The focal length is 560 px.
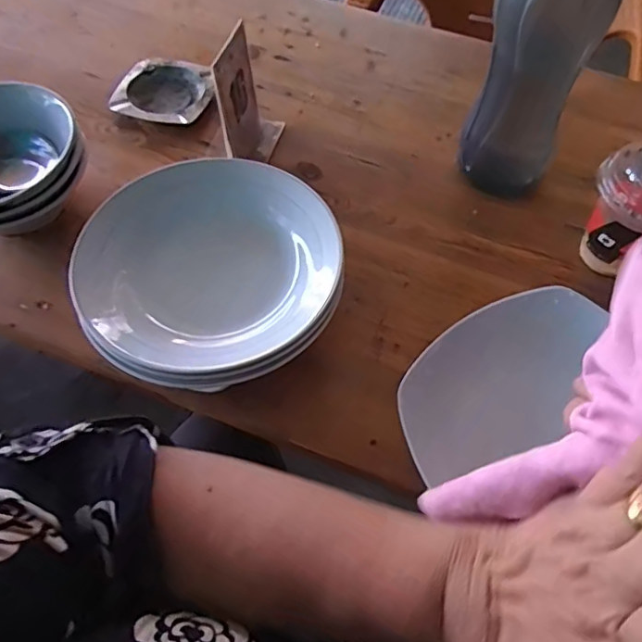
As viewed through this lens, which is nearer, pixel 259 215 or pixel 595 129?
pixel 259 215

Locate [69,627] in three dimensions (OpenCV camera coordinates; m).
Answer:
(-0.104, 0.128, 0.248)

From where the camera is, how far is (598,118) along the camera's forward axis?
0.697 m

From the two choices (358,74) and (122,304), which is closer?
(122,304)

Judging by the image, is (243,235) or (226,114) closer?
(243,235)

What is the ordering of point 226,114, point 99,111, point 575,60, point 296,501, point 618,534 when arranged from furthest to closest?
point 99,111 > point 226,114 > point 575,60 > point 296,501 > point 618,534

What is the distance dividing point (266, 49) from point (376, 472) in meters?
0.551

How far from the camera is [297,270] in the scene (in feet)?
1.622

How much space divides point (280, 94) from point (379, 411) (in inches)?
16.11

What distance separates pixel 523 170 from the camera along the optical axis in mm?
558

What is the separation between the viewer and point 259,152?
0.627 metres

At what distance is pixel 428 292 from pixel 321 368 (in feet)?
0.419

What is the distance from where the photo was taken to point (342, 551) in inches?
10.39

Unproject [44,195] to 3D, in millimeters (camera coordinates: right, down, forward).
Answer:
(-244, -112, 518)

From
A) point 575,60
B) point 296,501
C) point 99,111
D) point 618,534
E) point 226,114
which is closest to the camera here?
point 618,534

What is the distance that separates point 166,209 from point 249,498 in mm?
318

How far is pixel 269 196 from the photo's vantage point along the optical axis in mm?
515

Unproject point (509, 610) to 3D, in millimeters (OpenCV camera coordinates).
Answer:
(79, 120, 233)

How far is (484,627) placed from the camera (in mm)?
235

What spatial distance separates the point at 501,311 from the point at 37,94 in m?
0.467

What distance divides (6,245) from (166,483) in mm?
409

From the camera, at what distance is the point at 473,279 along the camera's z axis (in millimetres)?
550

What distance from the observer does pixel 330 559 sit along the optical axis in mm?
263
